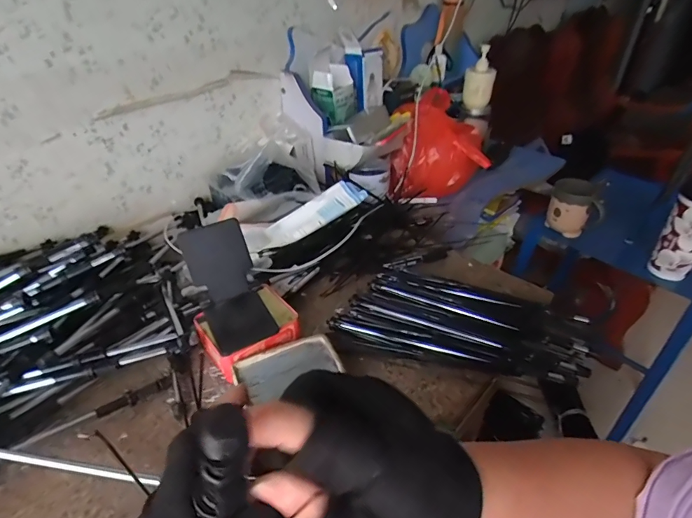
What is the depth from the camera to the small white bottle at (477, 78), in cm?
107.4
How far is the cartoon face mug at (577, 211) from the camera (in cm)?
86.8
